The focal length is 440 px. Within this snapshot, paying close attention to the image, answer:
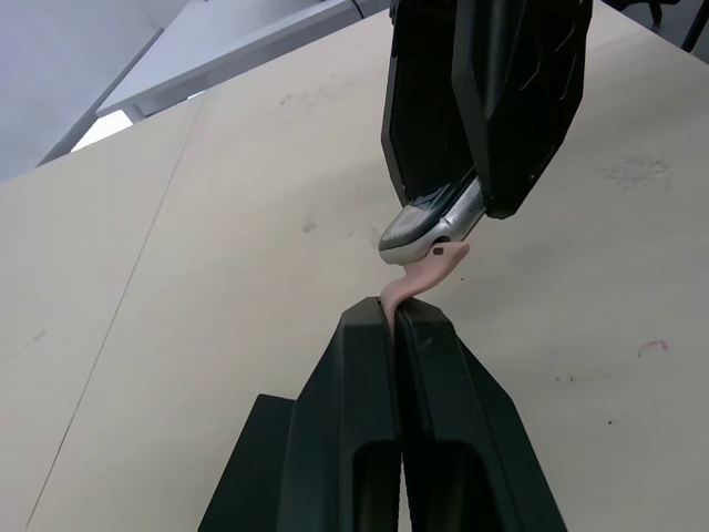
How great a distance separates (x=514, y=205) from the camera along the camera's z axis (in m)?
0.097

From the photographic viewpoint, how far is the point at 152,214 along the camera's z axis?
414 millimetres

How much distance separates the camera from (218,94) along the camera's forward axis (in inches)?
22.83

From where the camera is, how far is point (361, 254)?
0.258m

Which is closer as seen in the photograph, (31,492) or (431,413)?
(431,413)

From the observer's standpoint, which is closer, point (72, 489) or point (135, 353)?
point (72, 489)

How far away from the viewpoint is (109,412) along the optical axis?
0.252m

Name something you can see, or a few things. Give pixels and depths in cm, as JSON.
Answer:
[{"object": "pale pink strap", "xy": [427, 275], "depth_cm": 9.4}]

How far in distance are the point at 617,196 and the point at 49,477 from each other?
334mm

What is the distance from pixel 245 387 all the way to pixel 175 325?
88mm

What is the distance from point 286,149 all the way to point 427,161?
0.279 metres

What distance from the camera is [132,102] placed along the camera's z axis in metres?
0.883

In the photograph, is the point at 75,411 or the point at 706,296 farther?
the point at 75,411

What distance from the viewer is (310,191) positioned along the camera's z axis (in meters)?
0.327

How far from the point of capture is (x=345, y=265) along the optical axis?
25.7 centimetres

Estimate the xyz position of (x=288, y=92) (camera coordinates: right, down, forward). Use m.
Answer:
(-0.072, -0.195, 0.486)

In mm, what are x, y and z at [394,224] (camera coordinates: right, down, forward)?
(11, -11, 115)

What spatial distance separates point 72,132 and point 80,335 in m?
0.720
